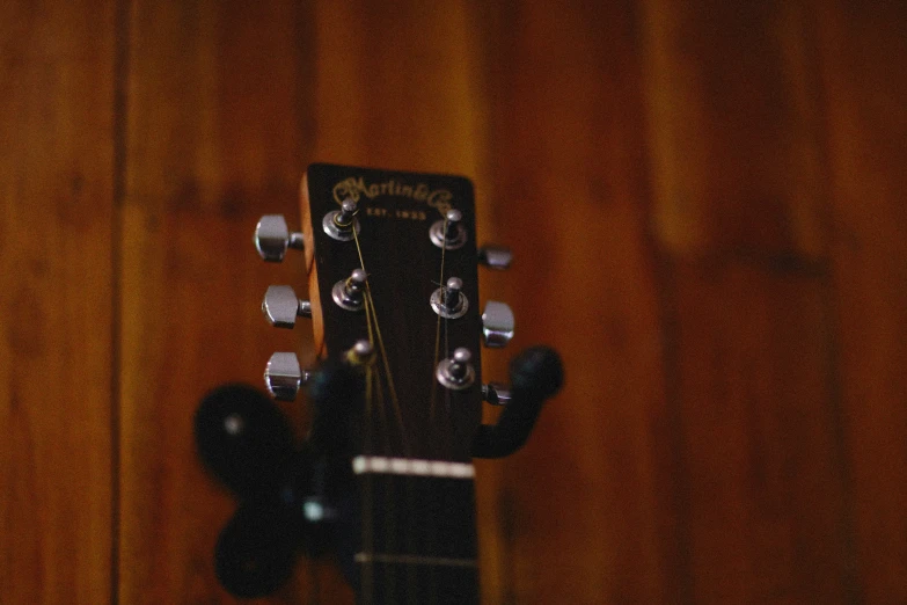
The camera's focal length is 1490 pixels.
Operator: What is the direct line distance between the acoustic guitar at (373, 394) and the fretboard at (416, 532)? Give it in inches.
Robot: 2.1 inches.
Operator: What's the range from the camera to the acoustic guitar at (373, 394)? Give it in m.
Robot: 0.547 metres.
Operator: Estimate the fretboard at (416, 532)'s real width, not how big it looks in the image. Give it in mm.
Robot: 41 millimetres.
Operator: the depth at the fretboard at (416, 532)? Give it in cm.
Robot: 53.4 centimetres.
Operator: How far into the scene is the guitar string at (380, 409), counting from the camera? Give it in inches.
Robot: 21.5 inches.
